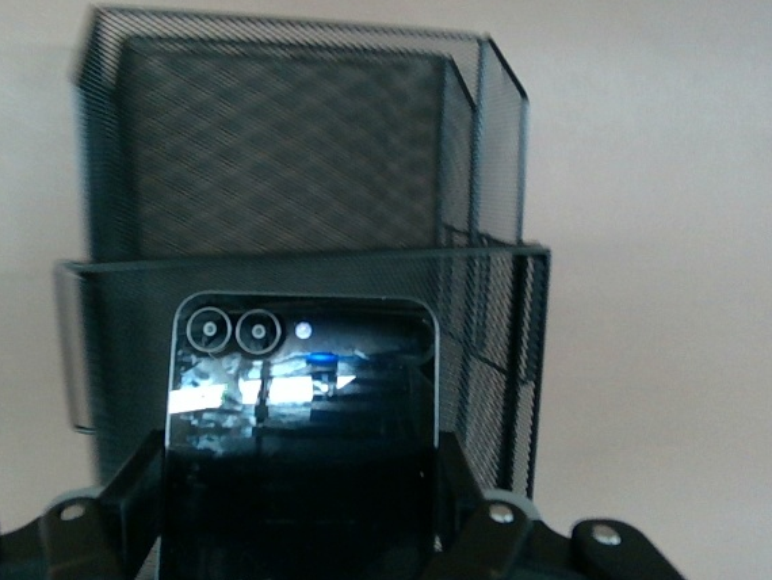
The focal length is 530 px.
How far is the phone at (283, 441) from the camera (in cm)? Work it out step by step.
Real size ~ 7.0 cm
Edges: (166, 438), (435, 445)
Size in pixels = sqrt((435 - 166)**2 + (445 - 438)**2) = 269 px
Distance from the camera = focal length * real size / size in pixels = 530 * 7.0 / 269 = 13.8 cm
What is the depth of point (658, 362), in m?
0.522
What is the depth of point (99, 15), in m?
0.287
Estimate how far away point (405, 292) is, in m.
0.434
